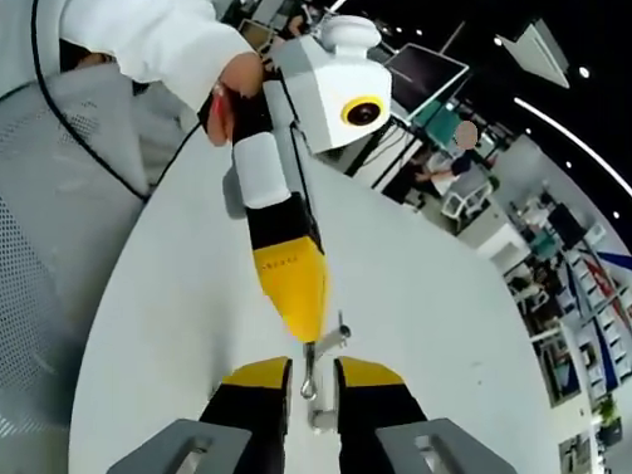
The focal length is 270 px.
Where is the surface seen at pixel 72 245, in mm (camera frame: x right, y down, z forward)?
(-229, 7, 174)

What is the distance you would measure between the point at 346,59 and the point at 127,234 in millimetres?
273

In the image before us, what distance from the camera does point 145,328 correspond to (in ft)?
0.611

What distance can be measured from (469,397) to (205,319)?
435 mm

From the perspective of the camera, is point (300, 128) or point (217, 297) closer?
point (300, 128)

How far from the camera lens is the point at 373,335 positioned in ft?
1.081

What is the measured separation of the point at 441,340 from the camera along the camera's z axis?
0.403 metres

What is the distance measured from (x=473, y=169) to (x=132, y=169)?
295.8 cm

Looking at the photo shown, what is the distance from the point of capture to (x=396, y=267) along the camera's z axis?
1.545 ft

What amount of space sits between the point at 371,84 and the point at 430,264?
50.4 cm

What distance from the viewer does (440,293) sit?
0.506 metres

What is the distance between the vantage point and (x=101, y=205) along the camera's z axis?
0.207 metres

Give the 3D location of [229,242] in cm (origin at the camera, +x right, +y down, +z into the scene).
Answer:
(-10.2, 0.6, 30.5)

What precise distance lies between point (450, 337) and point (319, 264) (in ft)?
1.436

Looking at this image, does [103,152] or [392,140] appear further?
[392,140]

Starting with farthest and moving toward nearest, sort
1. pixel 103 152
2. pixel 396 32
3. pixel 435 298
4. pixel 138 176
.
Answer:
1. pixel 396 32
2. pixel 435 298
3. pixel 138 176
4. pixel 103 152

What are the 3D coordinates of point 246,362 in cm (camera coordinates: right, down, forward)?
(-6.2, 11.5, 22.1)

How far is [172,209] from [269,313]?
0.554ft

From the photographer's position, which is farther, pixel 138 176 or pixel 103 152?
pixel 138 176

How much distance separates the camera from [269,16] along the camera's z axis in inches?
133.20

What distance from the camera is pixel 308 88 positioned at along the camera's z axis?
0.129 m

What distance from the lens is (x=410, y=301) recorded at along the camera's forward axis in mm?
426

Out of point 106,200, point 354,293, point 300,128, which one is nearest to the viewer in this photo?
point 300,128
